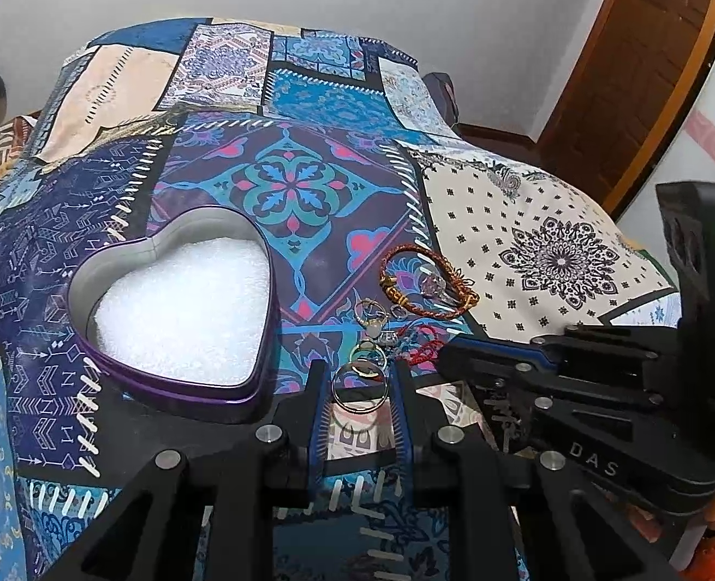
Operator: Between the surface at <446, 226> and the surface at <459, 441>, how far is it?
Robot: The segment joining the surface at <459, 441> and the surface at <446, 226> has a length of 20.0 cm.
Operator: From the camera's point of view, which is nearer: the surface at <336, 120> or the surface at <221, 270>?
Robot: Between the surface at <336, 120> and the surface at <221, 270>, the lens is nearest to the surface at <221, 270>.
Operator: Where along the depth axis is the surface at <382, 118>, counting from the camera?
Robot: From the lens, the surface at <382, 118> is about 50.5 cm away.
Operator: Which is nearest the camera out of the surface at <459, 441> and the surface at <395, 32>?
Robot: Weighing the surface at <459, 441> against the surface at <395, 32> for camera distance, the nearer is the surface at <459, 441>.
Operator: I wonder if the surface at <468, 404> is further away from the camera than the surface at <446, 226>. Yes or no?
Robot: No.
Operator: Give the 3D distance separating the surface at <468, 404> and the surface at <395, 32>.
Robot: A straight line from the surface at <468, 404> to the surface at <395, 32> would be 156.9 cm long.
